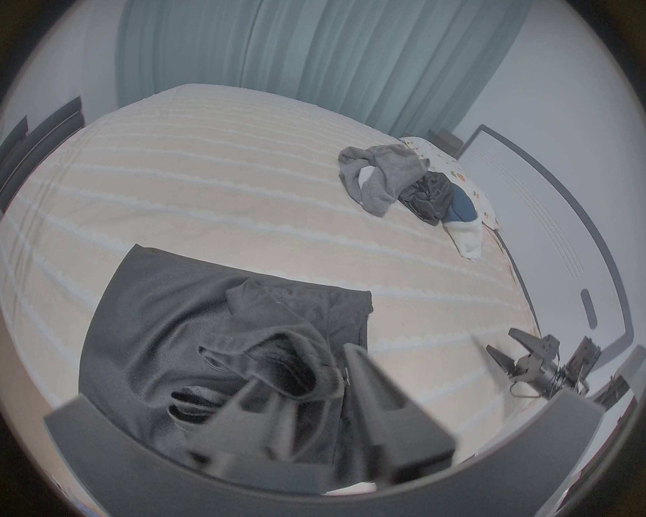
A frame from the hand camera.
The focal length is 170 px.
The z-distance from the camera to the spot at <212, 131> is 33.7 cm.
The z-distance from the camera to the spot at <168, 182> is 21.6 cm.
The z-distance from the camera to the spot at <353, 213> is 31.5 cm.
